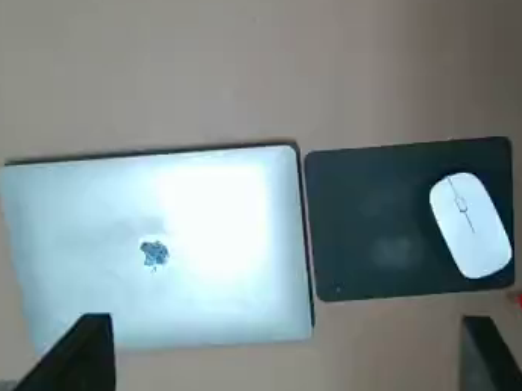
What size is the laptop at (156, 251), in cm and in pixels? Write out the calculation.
True size ≈ 30.6 cm
Edges: (13, 262), (304, 241)
Size in pixels = √((304 - 13)² + (262 - 241)²) = 292 px
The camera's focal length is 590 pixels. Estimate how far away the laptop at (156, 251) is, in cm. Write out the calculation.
Depth = focal length × true size / size in pixels = 590 × 30.6 / 292 = 61.8 cm
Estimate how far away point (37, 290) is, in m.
0.618
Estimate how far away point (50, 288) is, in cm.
61.7
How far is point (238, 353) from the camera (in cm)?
63.6
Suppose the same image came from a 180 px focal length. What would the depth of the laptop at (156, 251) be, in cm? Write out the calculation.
Depth = focal length × true size / size in pixels = 180 × 30.6 / 292 = 18.9 cm
